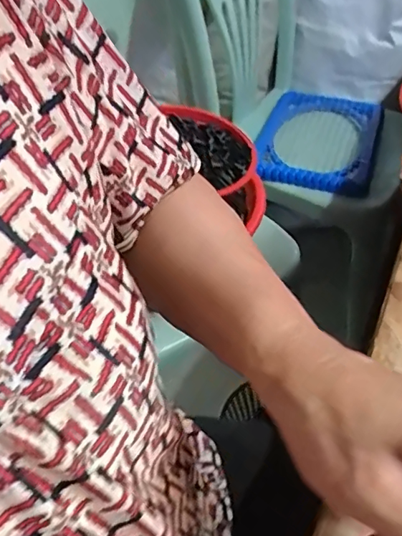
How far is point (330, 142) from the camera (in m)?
1.050
